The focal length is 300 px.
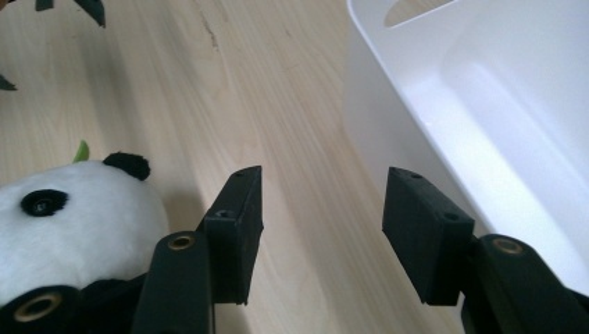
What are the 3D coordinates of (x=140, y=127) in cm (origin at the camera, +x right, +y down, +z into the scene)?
(-16.3, -4.2, 32.1)

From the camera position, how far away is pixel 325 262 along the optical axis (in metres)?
0.259

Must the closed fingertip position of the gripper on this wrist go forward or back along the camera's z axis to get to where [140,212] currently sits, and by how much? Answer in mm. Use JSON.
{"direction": "forward", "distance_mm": 96}

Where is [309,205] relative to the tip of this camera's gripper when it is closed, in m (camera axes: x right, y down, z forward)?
(0.005, 0.028, 0.164)

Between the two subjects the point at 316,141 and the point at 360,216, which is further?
the point at 316,141

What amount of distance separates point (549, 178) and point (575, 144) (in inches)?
1.54

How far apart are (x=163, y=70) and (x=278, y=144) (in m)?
0.166

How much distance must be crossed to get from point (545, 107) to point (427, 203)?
11.59 inches

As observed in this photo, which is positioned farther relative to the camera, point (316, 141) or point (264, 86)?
point (264, 86)

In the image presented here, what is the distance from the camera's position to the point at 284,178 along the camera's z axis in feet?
0.942

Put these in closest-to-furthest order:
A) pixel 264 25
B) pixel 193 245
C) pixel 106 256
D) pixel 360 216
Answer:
pixel 193 245 < pixel 106 256 < pixel 360 216 < pixel 264 25

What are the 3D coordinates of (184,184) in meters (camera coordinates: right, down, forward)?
(-0.108, 0.017, 0.295)

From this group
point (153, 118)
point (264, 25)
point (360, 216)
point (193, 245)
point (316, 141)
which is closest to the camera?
point (193, 245)

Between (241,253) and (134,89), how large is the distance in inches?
13.11

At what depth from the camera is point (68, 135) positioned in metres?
0.324

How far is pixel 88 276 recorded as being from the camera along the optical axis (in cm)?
17.8

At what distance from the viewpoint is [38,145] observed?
0.322 meters

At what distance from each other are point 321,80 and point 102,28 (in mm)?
285

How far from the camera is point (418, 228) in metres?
0.080

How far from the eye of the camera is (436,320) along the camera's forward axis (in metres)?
0.236

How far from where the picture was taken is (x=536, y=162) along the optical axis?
0.892 ft

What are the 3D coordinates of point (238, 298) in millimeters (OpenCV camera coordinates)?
(-14, 32, 74)

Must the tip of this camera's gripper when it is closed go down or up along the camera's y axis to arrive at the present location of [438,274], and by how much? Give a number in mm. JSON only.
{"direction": "down", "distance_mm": 20}

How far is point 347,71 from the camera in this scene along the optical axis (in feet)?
0.725

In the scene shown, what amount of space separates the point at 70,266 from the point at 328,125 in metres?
0.230

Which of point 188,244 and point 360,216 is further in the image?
point 360,216

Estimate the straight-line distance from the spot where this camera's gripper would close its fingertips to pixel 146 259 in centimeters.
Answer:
15.0
